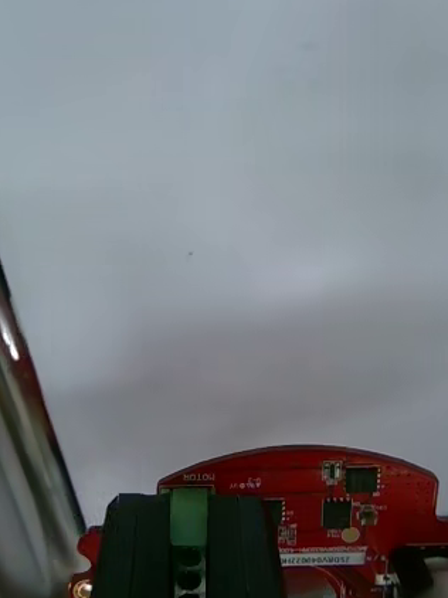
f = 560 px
Compute the depth of the surface at (294, 231) in camera coordinates. Use centimetres. Format: JSON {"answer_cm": 14.1}
Between the surface at (427, 4) and the surface at (44, 556), what's closest to the camera? Format: JSON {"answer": "surface at (427, 4)"}
How far from the camera would you say the surface at (61, 231) is? Use centimetres. Format: JSON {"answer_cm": 13.2}
